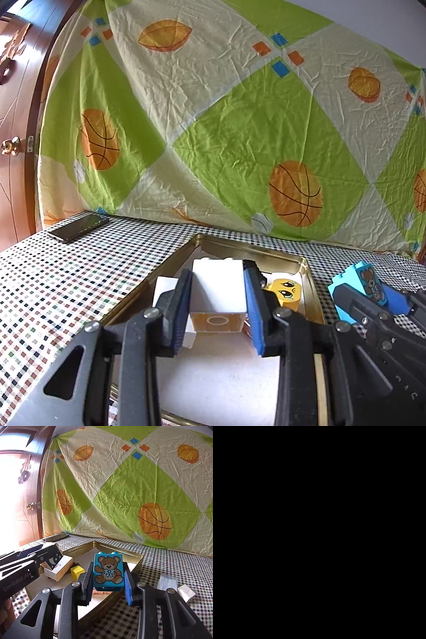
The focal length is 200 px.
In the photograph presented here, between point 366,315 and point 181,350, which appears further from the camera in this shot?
point 181,350

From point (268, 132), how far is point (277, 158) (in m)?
0.07

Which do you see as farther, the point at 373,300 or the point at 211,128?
the point at 211,128

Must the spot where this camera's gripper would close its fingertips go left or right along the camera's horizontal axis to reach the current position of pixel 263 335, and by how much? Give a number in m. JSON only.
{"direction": "right", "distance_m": 0.017}

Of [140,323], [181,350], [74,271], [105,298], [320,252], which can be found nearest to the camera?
[140,323]

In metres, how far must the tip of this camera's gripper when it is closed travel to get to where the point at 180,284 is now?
0.04

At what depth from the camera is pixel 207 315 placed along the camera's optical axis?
0.325ft

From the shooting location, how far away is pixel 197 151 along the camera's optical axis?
0.45 meters

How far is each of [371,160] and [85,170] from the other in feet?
2.58

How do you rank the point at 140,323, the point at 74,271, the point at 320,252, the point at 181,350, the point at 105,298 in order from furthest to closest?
the point at 320,252, the point at 74,271, the point at 105,298, the point at 181,350, the point at 140,323

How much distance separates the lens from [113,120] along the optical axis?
16.59 inches

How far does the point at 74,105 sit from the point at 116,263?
1.525ft

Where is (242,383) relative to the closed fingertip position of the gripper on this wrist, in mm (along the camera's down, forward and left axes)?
(110, 2, -23)

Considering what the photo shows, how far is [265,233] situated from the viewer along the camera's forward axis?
20.33 inches

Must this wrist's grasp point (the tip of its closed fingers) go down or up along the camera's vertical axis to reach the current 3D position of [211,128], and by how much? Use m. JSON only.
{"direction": "up", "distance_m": 0.231}

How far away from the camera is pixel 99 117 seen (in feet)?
1.35

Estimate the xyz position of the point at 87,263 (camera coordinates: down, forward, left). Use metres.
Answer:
(0.082, 0.280, 0.211)

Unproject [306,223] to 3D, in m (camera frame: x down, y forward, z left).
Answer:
(0.026, 0.476, -0.241)

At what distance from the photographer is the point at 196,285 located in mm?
111

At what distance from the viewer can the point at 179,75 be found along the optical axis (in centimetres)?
38.7

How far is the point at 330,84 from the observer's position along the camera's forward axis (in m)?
0.38

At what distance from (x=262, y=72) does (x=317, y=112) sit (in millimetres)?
164

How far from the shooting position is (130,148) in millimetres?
448

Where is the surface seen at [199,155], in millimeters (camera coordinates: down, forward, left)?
(-131, 449, 31)

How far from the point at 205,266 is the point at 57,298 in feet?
0.75

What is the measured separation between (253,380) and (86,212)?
568 millimetres
